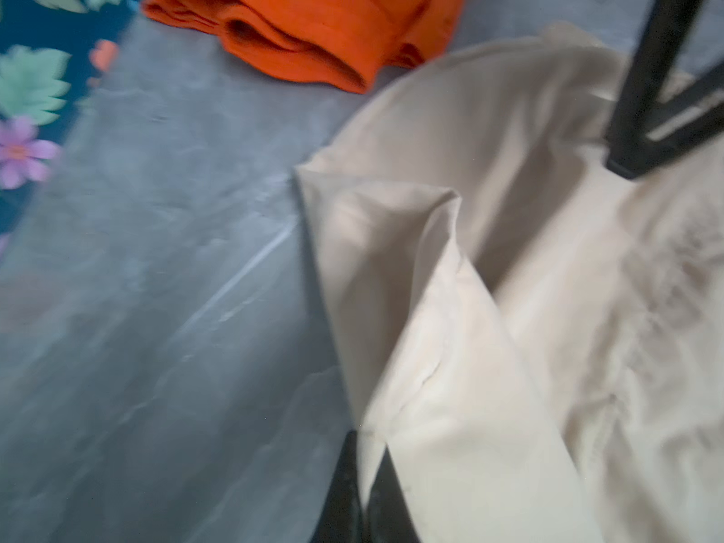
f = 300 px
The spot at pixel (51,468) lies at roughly 20.9 cm from the camera.
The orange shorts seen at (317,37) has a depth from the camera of 24.1 cm.
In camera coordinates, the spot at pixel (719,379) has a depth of 15.9 cm.
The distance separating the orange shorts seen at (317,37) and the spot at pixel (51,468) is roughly 34.8 cm.
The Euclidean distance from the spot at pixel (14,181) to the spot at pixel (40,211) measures 5.3 cm.
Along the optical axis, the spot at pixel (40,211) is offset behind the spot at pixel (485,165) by 5.7 cm.
